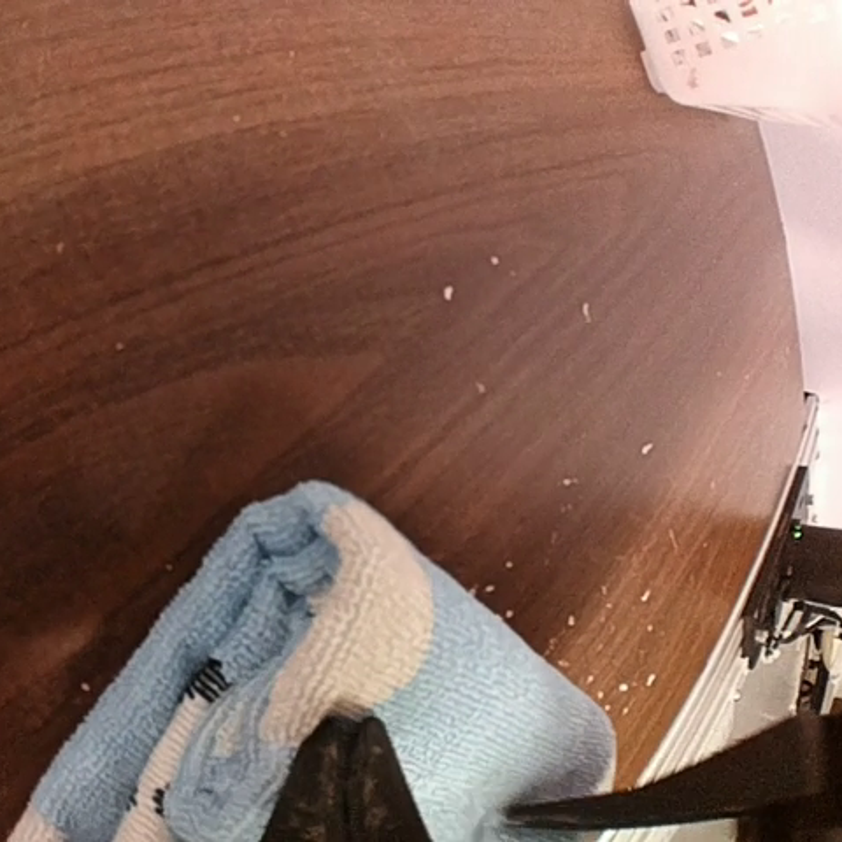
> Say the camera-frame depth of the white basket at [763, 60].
Depth: 163mm.
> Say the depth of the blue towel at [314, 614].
Depth: 85mm.
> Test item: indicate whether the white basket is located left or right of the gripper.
It's right for the white basket.
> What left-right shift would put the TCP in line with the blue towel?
That's 5mm left.
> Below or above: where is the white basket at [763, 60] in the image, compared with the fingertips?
The white basket at [763, 60] appears above the fingertips in the image.
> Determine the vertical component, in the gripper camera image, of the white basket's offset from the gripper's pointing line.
Should be 160mm up.
